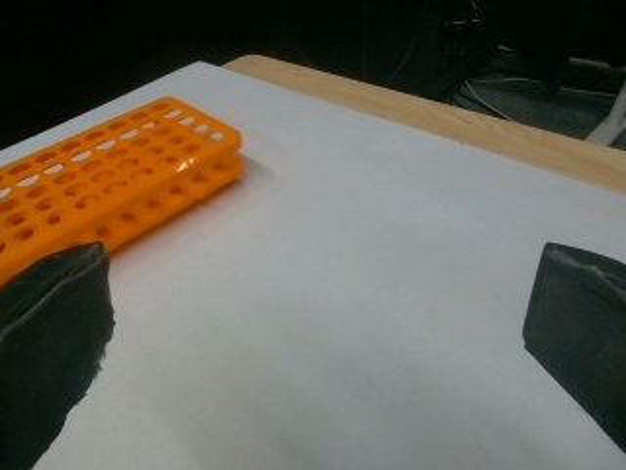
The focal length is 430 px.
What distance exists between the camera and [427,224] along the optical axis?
0.32m

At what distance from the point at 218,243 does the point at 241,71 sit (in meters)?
0.38

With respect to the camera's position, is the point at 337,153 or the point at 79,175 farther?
the point at 337,153

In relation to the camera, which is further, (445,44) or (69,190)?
(445,44)

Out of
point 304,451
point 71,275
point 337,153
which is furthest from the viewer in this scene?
point 337,153

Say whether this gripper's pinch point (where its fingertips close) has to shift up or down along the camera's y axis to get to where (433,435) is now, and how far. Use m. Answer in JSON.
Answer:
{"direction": "down", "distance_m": 0.092}

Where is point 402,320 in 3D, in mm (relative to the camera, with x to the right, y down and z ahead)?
(53, 52, 264)

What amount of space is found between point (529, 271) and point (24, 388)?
29.1 centimetres

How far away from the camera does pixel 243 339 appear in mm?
257

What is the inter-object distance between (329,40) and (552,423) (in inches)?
59.98

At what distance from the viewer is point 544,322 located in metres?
0.09

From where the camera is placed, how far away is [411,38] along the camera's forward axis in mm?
1443

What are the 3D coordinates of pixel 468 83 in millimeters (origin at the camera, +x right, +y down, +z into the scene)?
(658, -647, 1874)

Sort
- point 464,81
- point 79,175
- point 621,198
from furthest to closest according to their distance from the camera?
1. point 464,81
2. point 621,198
3. point 79,175

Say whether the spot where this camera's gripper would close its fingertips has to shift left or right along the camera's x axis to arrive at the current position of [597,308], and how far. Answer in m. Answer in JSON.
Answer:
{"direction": "right", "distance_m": 0.049}

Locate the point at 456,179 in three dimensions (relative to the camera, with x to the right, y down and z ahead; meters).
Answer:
(0.118, -0.046, 0.363)

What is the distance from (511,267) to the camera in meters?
0.29

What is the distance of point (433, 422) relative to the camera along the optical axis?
0.22 meters

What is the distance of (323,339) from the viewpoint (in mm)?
255

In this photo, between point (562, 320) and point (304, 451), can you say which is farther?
point (304, 451)

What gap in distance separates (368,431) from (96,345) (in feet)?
0.57

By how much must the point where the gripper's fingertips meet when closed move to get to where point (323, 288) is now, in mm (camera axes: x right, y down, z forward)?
(8, 29, 171)

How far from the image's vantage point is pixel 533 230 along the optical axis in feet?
1.03

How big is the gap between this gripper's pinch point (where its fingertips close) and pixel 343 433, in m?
0.14

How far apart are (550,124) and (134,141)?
1.64m

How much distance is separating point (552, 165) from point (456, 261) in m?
0.18

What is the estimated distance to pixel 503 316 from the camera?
26.3cm
